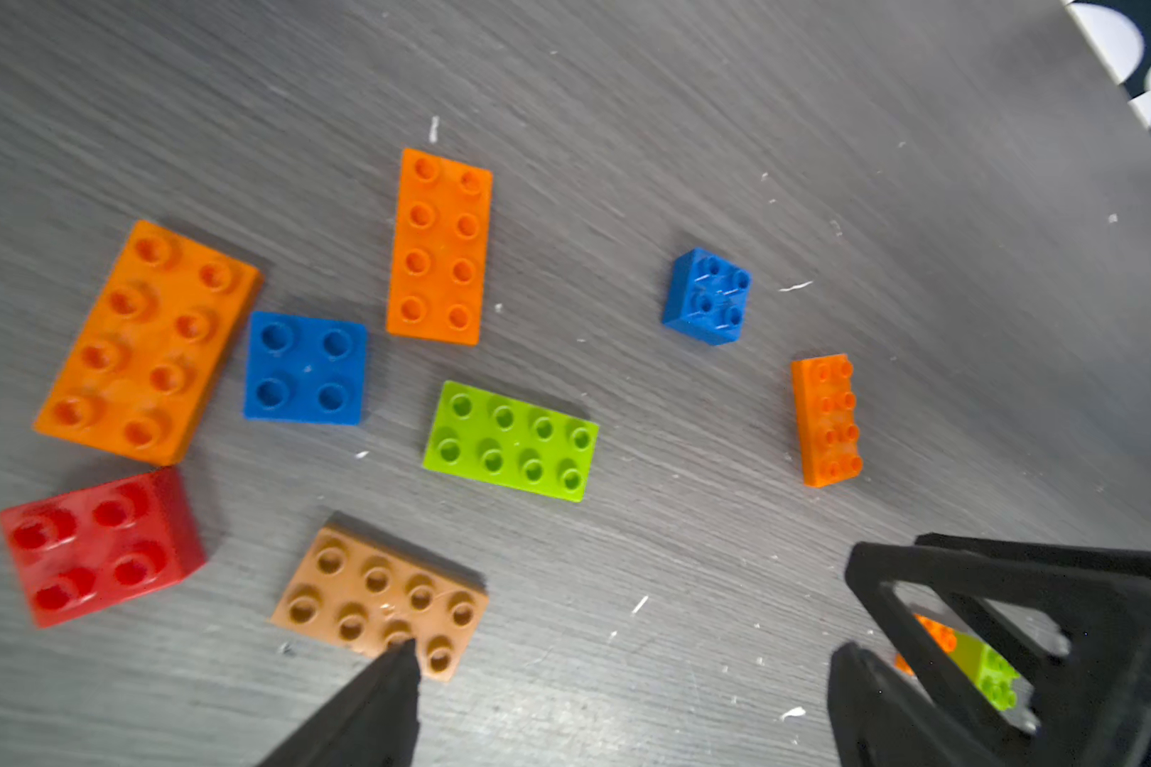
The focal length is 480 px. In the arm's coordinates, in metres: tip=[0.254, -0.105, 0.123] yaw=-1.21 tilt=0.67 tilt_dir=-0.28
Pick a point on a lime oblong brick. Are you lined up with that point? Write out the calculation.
Lime oblong brick: at (506, 442)
Where the gripper would land if it went straight down: (501, 559)
Error right in the picture: about 0.000 m
Error up in the picture: about 0.044 m
Picture right, in the arm's axes = (cos(yaw), sin(yaw)) = (cos(-1.21), sin(-1.21)) = (0.353, -0.936)
Picture up, in the arm's axes = (-sin(yaw), cos(yaw)) = (0.936, 0.353)
Move = error right * picture right + error up * picture up = 0.000 * (0.353, -0.936) + 0.044 * (0.936, 0.353) = (0.041, 0.016) m
New position = tip + move = (0.254, -0.105) + (0.041, 0.016) = (0.295, -0.089) m
Length of the move = sqrt(0.041^2 + 0.016^2) = 0.044 m
Lined up (within 0.02 m)? 0.044 >= 0.02, so no
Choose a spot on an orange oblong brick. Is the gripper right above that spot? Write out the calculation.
Orange oblong brick: at (824, 400)
Where the gripper would land if it went straight down: (501, 559)
Error right in the picture: about 0.165 m
Error up in the picture: about 0.063 m
Picture right, in the arm's axes = (cos(yaw), sin(yaw)) = (cos(-1.21), sin(-1.21)) = (0.353, -0.936)
Picture up, in the arm's axes = (-sin(yaw), cos(yaw)) = (0.936, 0.353)
Move = error right * picture right + error up * picture up = 0.165 * (0.353, -0.936) + 0.063 * (0.936, 0.353) = (0.117, -0.132) m
New position = tip + move = (0.254, -0.105) + (0.117, -0.132) = (0.371, -0.237) m
Length of the move = sqrt(0.117^2 + (-0.132)^2) = 0.176 m
Lined up (within 0.02 m)? 0.176 >= 0.02, so no
